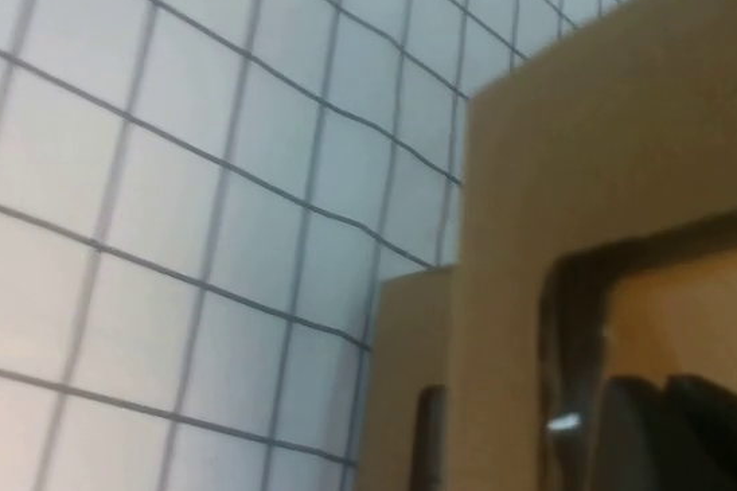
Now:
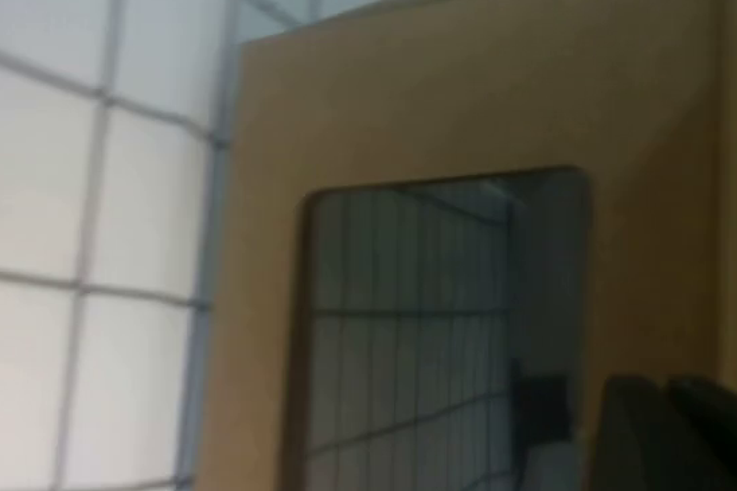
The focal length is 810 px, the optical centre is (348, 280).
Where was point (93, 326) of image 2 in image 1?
[264, 474]
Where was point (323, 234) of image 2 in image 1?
[427, 422]
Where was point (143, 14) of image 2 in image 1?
[317, 262]
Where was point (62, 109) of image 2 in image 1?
[260, 326]
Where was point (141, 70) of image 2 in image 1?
[313, 299]
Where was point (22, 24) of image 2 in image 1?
[242, 273]
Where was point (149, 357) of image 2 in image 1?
out of view
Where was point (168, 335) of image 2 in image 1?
[313, 487]
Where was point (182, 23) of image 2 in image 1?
[342, 267]
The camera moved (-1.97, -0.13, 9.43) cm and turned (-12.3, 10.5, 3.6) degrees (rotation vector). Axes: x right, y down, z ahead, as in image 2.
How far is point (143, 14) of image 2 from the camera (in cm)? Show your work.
Same point in image 1: (317, 262)
Lens distortion: small
Without the rotation = (317, 262) rotated by (12.3, -10.5, -3.6) degrees = (155, 88)
Shift in y = 88 − 14 = 74 px
Pixels from centre = 88 − 280 = -192 px
Depth = (focal length × move down − pixels from centre × move ahead) / shift = (810 × (-0.13) − (-192) × 9.43) / 74 = (-105.3 − (-1810.56)) / 74 = 1705.26 / 74 = 23.0 cm
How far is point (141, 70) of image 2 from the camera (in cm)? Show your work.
Same point in image 1: (313, 299)
Lens distortion: small
Without the rotation = (313, 299) rotated by (12.3, -10.5, -3.6) degrees = (155, 128)
Shift in y = 128 − 70 = 58 px
Pixels from centre = 128 − 280 = -152 px
Depth = (focal length × move down − pixels from centre × move ahead) / shift = (810 × (-0.13) − (-152) × 9.43) / 58 = (-105.3 − (-1433.36)) / 58 = 1328.06 / 58 = 22.9 cm
